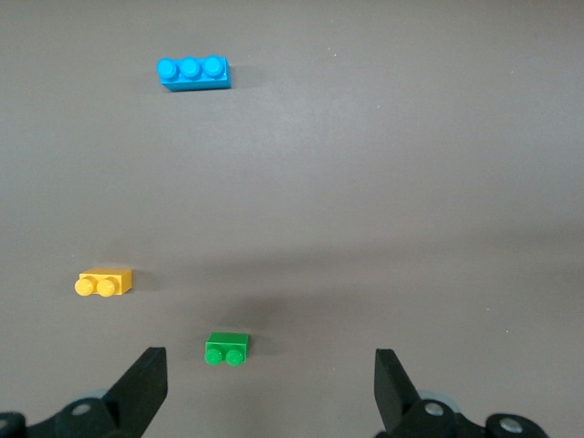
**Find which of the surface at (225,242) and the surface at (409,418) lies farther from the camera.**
Out of the surface at (225,242) and the surface at (409,418), the one further from the camera is the surface at (225,242).

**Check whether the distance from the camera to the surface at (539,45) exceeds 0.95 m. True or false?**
False

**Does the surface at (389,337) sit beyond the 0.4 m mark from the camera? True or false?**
True

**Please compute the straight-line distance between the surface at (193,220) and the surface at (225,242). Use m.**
The vector from the surface at (193,220) to the surface at (225,242) has a length of 0.061 m.

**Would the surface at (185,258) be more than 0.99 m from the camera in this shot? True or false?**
False

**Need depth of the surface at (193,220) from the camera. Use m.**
From where the picture was taken, the surface at (193,220) is about 0.557 m away.

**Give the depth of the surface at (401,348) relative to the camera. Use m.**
In this image, the depth of the surface at (401,348) is roughly 0.595 m.

